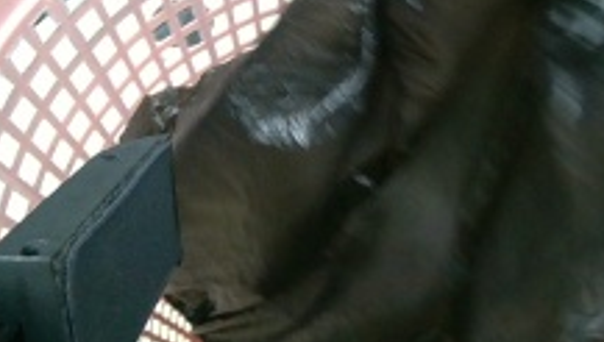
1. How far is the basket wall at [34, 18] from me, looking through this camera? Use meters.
The basket wall at [34, 18] sits about 0.173 meters away.
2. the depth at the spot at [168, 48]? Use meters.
The spot at [168, 48] sits about 0.226 meters away.
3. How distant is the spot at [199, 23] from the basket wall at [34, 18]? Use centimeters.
Straight line: 6.7 centimeters.
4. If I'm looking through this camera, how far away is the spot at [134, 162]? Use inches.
The spot at [134, 162] sits about 3.6 inches away.
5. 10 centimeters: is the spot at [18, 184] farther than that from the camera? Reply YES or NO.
YES
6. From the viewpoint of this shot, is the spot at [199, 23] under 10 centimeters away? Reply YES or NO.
NO
